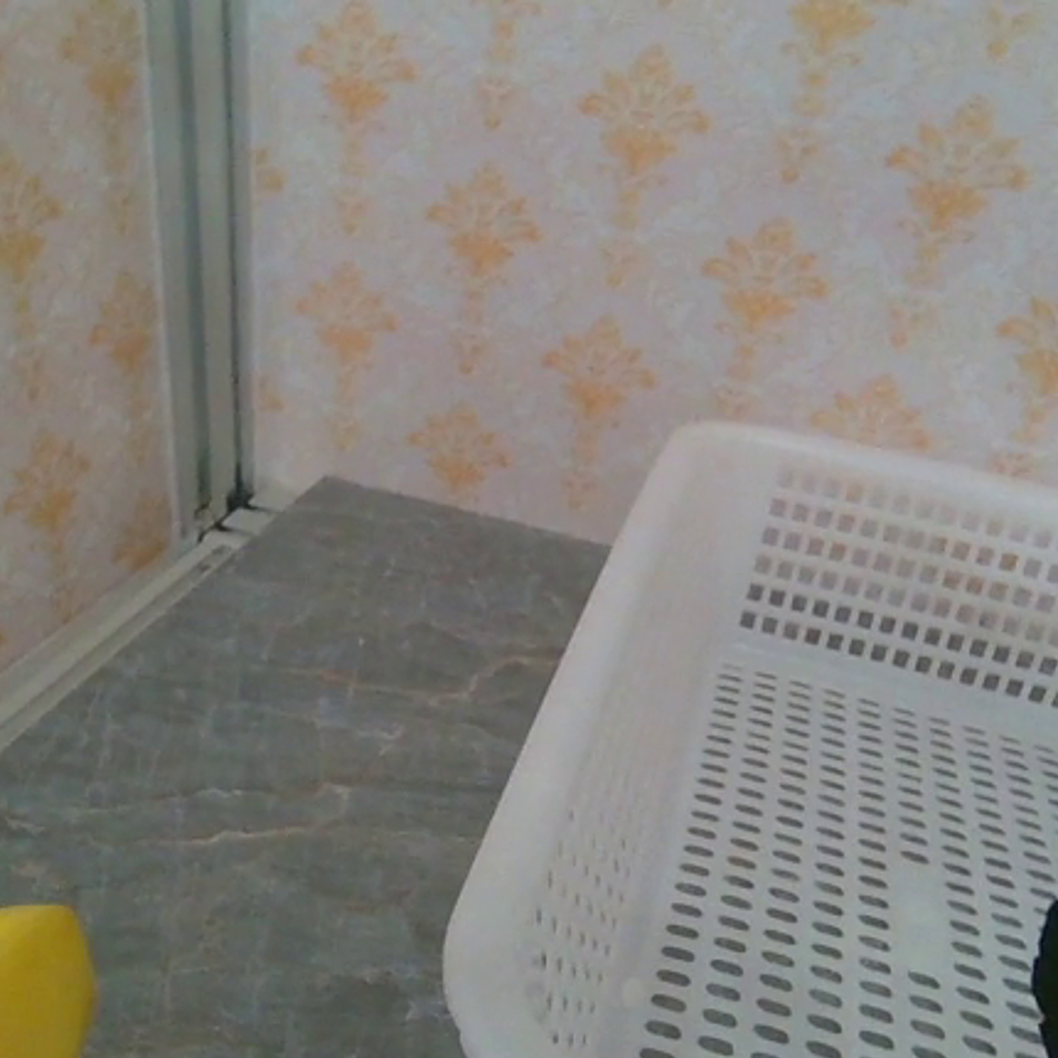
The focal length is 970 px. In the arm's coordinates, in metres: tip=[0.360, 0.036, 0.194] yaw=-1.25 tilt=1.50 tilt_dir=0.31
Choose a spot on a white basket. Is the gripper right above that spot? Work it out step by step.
White basket: pixel (882, 702)
Going straight down, the gripper lands: below the picture
Gap right in the picture: about 0.178 m
Gap up in the picture: about 0.301 m
Picture right, in the arm's axes = (cos(yaw), sin(yaw)) = (cos(-1.25), sin(-1.25)) = (0.315, -0.949)
Picture up, in the arm's axes = (-sin(yaw), cos(yaw)) = (0.949, 0.315)
Move = gap right * picture right + gap up * picture up = 0.178 * (0.315, -0.949) + 0.301 * (0.949, 0.315) = (0.342, -0.074) m
Goal = tip + move = (0.360, 0.036) + (0.342, -0.074) = (0.702, -0.038) m
Length of the move = sqrt(0.342^2 + (-0.074)^2) = 0.350 m
Lined up (within 0.02 m)? 0.350 >= 0.02, so no
